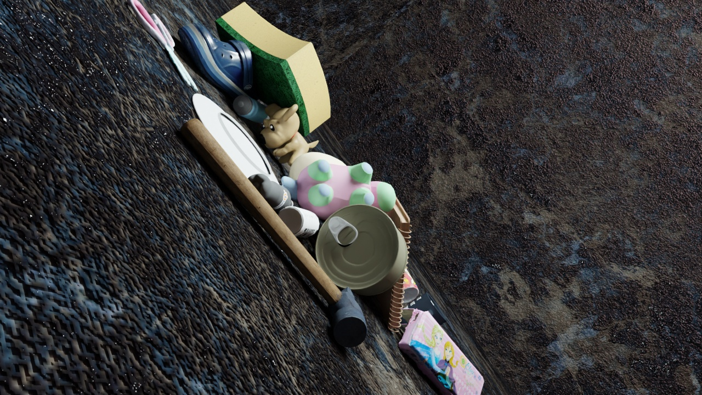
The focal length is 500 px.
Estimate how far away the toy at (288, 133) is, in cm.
97.6
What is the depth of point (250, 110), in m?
0.970
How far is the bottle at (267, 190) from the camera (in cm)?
69.5
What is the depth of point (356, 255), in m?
0.725
